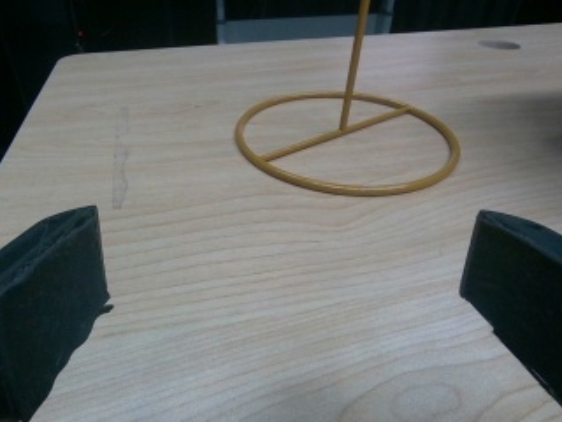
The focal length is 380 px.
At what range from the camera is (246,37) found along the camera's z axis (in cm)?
167.4

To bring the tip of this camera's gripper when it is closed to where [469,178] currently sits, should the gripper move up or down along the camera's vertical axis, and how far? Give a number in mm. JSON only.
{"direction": "up", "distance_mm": 28}

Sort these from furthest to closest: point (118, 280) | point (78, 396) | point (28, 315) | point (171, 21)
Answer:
1. point (171, 21)
2. point (118, 280)
3. point (78, 396)
4. point (28, 315)

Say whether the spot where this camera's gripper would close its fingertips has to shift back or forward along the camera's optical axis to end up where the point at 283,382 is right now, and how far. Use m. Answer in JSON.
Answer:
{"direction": "forward", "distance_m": 0.021}

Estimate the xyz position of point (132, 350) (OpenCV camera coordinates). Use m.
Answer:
(-0.057, 0.053, 0.140)

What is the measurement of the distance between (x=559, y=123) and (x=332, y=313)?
0.283m

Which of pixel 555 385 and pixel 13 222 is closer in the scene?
pixel 555 385

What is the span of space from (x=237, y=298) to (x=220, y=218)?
56mm

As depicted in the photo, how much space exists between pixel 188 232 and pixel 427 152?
177 millimetres

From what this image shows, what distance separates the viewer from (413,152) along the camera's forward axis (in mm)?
274

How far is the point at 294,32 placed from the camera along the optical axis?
1.726 meters

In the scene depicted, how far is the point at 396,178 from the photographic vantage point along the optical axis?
246 millimetres

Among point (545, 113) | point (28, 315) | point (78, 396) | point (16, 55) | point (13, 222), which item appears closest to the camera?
point (28, 315)

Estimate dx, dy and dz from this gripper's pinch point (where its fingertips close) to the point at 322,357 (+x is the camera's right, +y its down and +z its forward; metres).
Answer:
(0.016, 0.047, 0.030)

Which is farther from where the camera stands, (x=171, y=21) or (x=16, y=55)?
(x=171, y=21)

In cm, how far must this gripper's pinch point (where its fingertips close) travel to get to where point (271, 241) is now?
8.1

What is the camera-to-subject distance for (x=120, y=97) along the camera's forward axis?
0.344 metres

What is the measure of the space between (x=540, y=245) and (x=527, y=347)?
0.067 ft

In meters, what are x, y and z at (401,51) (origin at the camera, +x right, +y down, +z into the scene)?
(0.149, -0.199, 0.491)

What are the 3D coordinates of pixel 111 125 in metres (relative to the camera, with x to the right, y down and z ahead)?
(-0.137, -0.069, 0.296)

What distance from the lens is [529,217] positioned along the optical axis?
8.66 inches

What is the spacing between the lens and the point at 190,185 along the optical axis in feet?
0.760

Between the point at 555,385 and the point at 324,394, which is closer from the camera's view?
the point at 555,385

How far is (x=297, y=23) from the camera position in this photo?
171.0 cm

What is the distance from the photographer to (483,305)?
0.090m

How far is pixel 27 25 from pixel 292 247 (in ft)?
4.602

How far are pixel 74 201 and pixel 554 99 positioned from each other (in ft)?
1.350
